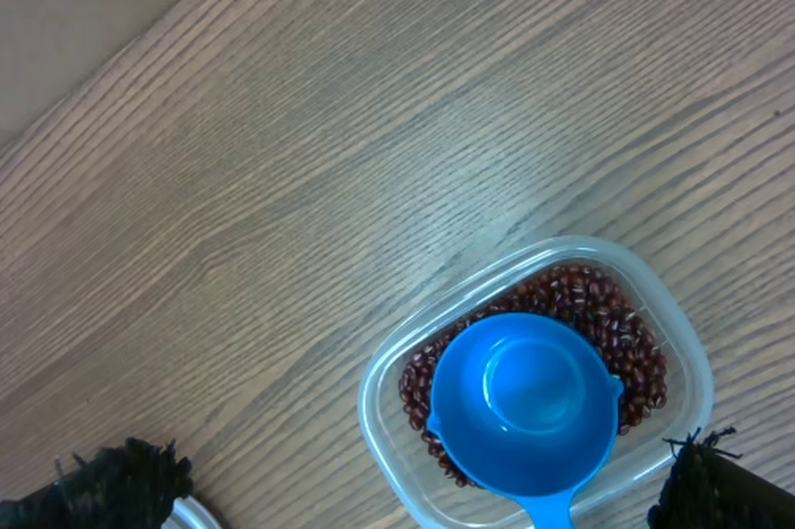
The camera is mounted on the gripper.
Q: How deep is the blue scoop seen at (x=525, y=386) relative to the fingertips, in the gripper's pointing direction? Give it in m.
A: 0.153 meters
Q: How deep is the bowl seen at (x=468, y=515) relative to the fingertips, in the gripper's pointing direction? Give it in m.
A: 0.115 meters
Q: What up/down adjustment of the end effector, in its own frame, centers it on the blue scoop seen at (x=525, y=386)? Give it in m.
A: Down by 0.092 meters
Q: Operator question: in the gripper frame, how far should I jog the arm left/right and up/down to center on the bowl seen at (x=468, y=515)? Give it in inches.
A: Right by 0.9 inches, down by 5.7 inches
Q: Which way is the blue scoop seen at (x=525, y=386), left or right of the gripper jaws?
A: Right
